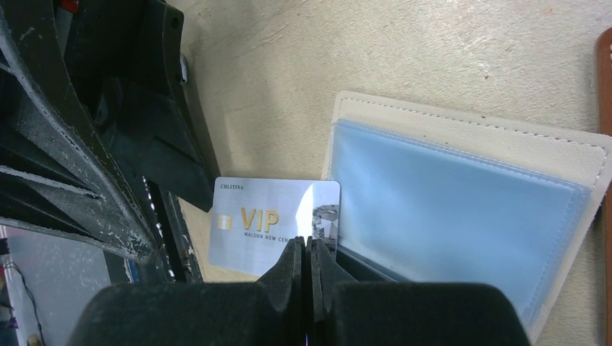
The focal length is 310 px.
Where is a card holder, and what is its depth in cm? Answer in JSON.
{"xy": [455, 218], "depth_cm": 11.7}
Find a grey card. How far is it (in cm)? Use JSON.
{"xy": [268, 210], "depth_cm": 17.4}
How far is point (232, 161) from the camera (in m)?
0.204
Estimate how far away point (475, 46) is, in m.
0.118
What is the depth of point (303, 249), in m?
0.123
